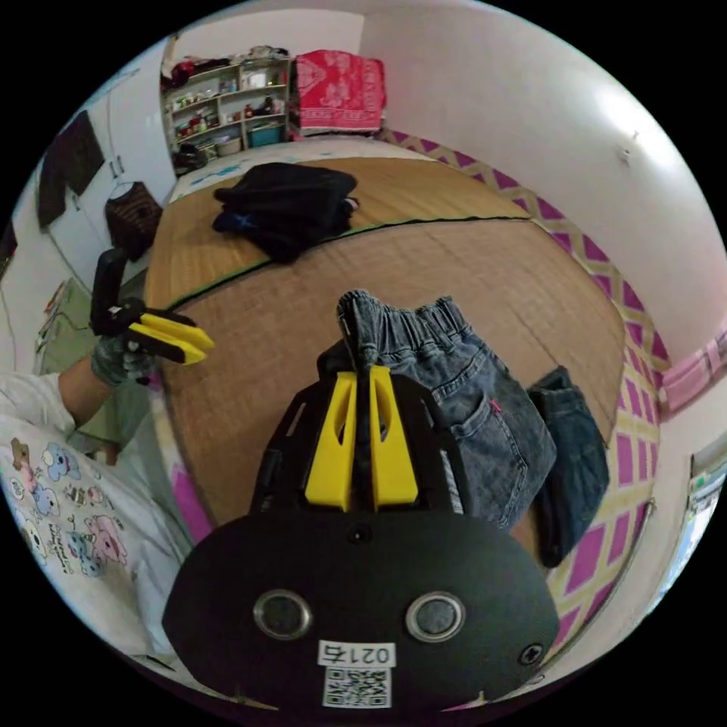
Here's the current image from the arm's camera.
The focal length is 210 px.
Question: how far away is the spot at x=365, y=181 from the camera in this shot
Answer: approximately 758 mm

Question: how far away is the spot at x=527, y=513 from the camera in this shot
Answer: approximately 266 mm

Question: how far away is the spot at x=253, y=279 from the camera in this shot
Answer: approximately 419 mm

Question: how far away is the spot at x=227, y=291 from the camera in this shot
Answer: approximately 399 mm

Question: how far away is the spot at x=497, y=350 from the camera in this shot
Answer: approximately 418 mm

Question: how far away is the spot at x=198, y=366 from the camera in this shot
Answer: approximately 326 mm

